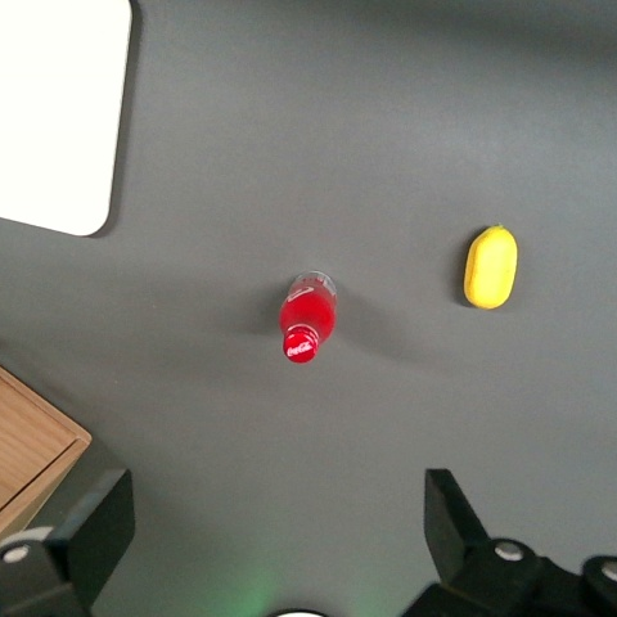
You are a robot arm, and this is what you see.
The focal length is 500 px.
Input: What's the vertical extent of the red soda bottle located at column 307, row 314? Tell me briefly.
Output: It's 18.1 cm tall.
